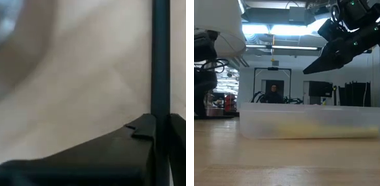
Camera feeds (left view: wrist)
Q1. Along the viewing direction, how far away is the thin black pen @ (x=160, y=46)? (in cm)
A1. I'd say 10.2 cm.

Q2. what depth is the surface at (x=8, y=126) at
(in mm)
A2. I'd say 115 mm.

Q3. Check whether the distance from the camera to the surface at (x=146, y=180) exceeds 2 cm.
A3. Yes.

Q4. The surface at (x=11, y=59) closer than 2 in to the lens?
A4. No.

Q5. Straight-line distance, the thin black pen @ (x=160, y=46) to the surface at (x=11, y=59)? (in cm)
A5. Roughly 7.4 cm.

